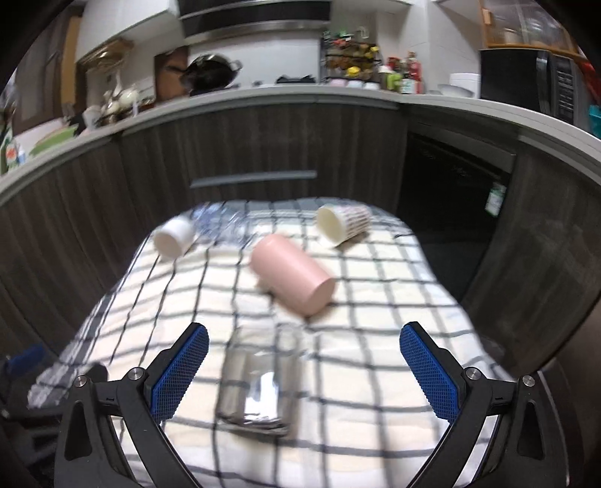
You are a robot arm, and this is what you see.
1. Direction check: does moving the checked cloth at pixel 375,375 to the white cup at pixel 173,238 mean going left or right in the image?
left
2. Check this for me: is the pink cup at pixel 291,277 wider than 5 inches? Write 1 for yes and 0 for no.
0
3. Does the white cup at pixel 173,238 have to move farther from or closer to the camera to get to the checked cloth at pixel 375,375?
closer
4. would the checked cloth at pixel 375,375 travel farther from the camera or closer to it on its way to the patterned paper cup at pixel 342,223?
farther
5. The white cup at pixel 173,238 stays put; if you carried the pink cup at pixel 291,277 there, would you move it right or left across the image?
left
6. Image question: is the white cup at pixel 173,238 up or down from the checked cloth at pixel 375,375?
up
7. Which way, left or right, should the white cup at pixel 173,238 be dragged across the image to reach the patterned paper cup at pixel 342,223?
right
